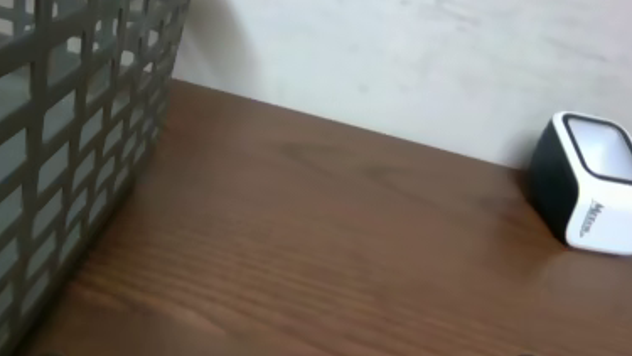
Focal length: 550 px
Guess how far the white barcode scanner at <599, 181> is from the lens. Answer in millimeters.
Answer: 497
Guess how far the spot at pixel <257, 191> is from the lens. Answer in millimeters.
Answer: 457
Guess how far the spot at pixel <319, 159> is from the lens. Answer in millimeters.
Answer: 534
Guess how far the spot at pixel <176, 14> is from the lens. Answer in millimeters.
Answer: 340
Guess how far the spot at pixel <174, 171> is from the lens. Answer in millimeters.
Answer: 449
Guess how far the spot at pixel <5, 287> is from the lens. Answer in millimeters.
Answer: 207
